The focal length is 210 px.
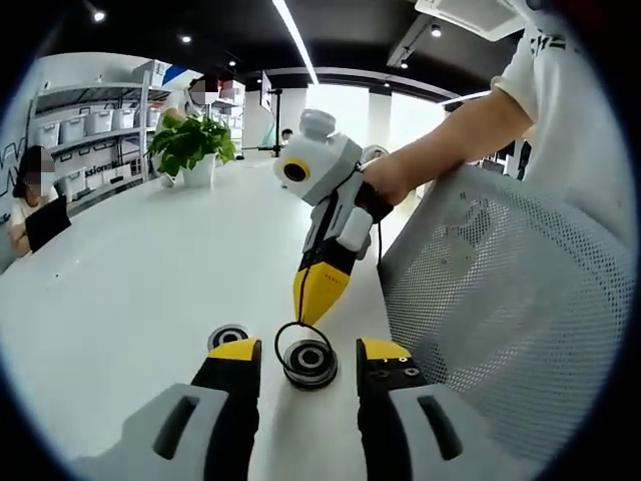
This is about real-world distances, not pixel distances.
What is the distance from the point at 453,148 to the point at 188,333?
14.59 inches

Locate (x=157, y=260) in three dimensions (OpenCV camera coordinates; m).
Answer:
(-0.256, 0.026, 0.271)

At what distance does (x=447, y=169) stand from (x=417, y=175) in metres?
0.053

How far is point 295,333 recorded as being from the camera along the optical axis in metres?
0.190

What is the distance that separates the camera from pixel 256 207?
1.661 feet

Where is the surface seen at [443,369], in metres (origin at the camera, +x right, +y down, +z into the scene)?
(0.115, 0.113, 0.141)

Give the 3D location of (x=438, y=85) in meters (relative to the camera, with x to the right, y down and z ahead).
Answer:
(3.073, -3.996, 3.530)

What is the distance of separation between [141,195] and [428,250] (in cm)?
97.1

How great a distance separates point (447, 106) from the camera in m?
4.389

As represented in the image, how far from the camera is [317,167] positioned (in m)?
0.185

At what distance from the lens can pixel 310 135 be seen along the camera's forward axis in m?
0.181

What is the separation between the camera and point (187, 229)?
37.6 cm

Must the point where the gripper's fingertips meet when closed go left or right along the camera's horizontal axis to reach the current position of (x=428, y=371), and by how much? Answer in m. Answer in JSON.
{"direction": "right", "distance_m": 0.101}

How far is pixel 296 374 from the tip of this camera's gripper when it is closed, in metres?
0.045

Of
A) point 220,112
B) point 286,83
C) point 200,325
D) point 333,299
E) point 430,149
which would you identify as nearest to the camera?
point 333,299

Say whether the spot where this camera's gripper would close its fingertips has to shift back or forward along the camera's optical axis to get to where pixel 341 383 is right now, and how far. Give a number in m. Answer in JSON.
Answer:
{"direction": "forward", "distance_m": 0.029}

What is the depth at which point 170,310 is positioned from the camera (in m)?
0.190

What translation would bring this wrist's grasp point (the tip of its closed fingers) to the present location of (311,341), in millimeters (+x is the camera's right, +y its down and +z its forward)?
(-7, 21, 45)

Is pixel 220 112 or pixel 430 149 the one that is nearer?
pixel 430 149

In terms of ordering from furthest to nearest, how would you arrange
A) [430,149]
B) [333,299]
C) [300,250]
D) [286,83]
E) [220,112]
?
[286,83], [220,112], [300,250], [430,149], [333,299]

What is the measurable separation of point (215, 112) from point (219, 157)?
3777 mm

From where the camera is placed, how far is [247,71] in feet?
12.057

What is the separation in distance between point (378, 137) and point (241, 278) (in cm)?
590.4

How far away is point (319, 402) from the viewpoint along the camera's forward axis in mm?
128

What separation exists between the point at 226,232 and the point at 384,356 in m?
0.358

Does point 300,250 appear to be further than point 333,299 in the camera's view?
Yes

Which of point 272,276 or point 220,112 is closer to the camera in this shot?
point 272,276
